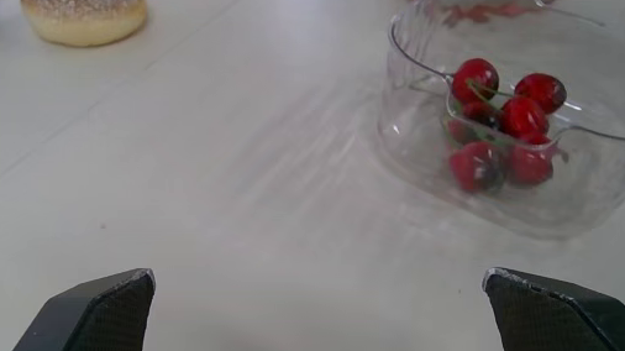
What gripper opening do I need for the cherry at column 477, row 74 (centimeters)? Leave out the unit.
2.9
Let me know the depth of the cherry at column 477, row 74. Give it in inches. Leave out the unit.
12.7
